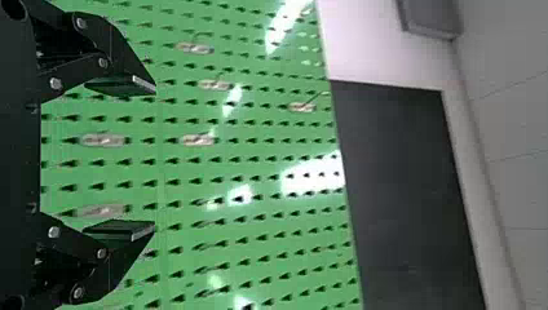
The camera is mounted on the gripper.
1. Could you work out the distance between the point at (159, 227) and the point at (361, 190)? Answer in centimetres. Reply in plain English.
The point at (159, 227) and the point at (361, 190) sit about 60.6cm from each other.
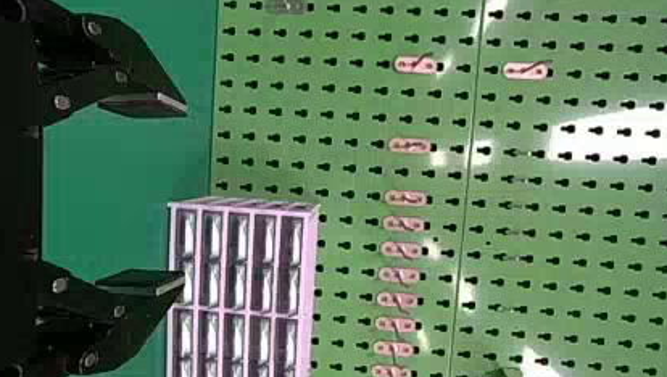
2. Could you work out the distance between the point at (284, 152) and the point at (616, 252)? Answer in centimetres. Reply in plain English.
The point at (284, 152) and the point at (616, 252) sit about 65.2cm from each other.
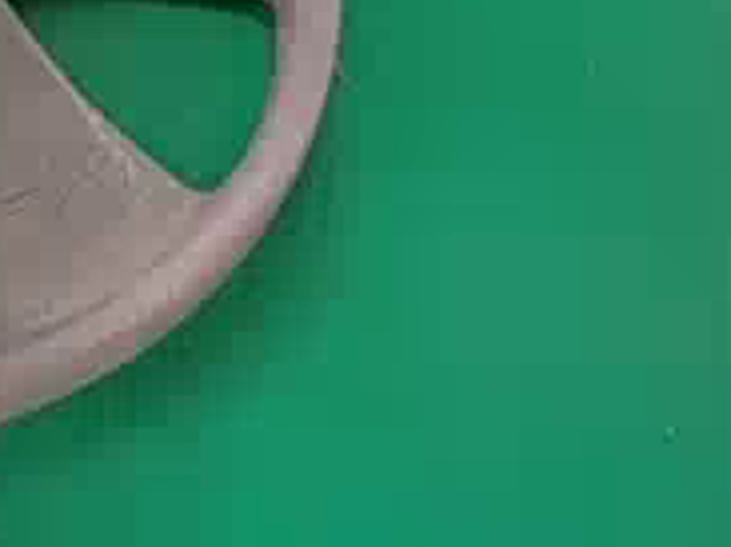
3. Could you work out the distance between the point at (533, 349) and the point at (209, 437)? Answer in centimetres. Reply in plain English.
The point at (533, 349) and the point at (209, 437) sit about 13.7cm from each other.
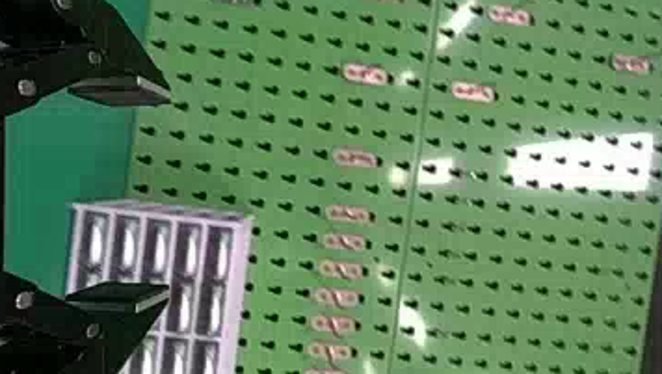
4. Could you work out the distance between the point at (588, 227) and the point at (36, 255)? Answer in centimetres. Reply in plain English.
The point at (588, 227) and the point at (36, 255) sit about 88.1cm from each other.
